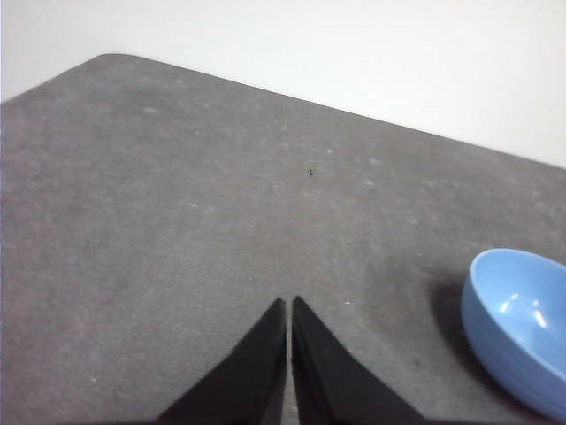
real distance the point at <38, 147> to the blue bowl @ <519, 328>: 44.0 cm.
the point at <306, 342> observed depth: 9.2 cm.
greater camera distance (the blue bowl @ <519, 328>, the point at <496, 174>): The point at <496, 174>.
